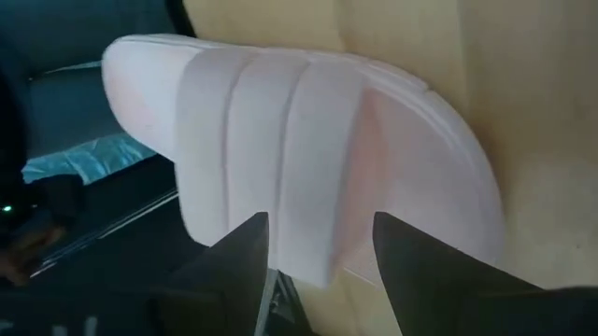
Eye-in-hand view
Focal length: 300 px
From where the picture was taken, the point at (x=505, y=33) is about 3.6 inches away.
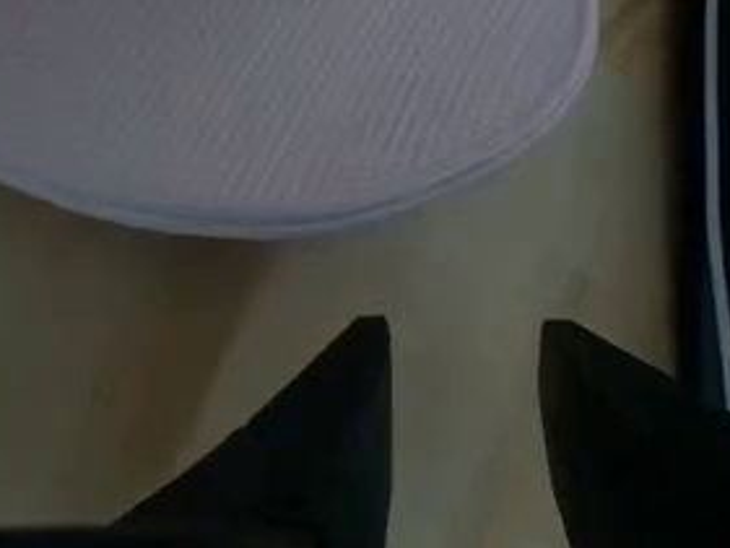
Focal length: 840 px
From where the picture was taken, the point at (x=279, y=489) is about 2.5 inches away.
